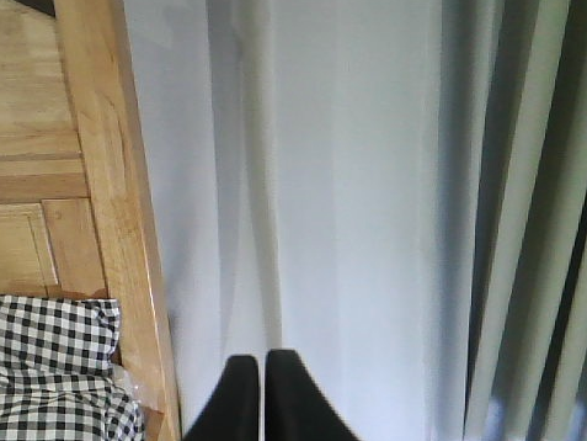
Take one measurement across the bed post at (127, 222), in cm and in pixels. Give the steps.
Actual size ~ 7.6 cm
Edge pixels: (96, 228), (153, 219)
Apparent size = sqrt((153 - 96)**2 + (228 - 219)**2) = 58 px
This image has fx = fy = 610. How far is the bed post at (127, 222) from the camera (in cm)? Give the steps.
Depth = focal length * actual size / apparent size = 610 * 7.6 / 58 = 79.9 cm
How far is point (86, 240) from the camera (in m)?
0.803
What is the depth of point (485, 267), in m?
1.025
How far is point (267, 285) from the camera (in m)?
0.889
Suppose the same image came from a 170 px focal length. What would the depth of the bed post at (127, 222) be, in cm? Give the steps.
Depth = focal length * actual size / apparent size = 170 * 7.6 / 58 = 22.3 cm
